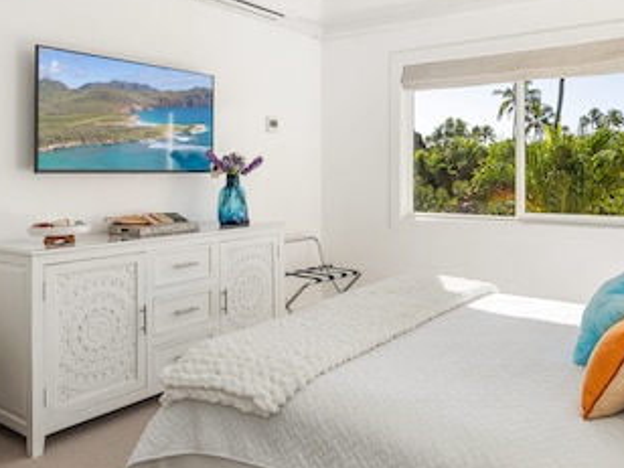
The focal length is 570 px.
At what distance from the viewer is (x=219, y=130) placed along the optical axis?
12.7 feet

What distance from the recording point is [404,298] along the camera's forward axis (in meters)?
2.44

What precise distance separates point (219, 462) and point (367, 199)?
9.43 ft

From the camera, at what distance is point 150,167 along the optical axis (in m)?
3.41

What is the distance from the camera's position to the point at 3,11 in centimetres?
281

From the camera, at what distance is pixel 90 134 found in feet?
10.2

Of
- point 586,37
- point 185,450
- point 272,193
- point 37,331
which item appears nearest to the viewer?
point 185,450

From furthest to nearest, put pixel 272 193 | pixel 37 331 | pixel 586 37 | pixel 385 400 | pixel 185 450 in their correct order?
pixel 272 193, pixel 586 37, pixel 37 331, pixel 185 450, pixel 385 400

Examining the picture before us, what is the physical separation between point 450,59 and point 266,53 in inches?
53.3

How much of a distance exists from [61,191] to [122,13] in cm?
108

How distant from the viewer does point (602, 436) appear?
129 centimetres

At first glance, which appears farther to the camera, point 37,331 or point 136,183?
point 136,183

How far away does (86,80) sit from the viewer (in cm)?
307

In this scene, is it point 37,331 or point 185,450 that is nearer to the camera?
point 185,450

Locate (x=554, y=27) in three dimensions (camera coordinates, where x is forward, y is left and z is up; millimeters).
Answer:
(3388, -1561, 1332)

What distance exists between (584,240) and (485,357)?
76.7 inches

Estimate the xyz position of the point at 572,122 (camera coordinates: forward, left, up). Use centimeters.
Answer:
(353, -172, 74)

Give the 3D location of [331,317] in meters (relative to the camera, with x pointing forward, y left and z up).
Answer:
(2.20, -0.08, -0.30)

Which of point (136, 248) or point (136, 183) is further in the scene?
point (136, 183)

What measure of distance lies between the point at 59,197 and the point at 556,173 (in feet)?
9.79

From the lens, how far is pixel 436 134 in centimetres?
420

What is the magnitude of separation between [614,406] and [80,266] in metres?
2.24

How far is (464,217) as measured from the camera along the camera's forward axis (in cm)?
402
